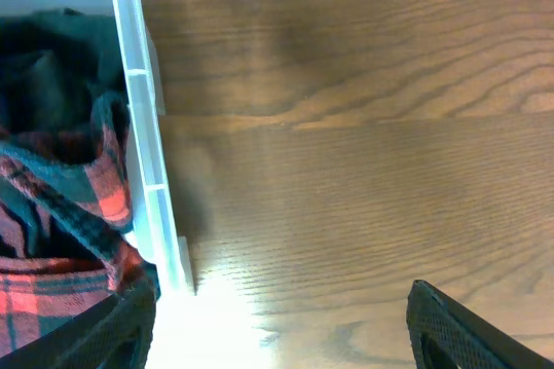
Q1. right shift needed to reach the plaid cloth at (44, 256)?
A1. No

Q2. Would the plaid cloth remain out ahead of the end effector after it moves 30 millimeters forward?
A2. Yes

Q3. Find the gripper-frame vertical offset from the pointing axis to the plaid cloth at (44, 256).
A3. 39 millimeters down

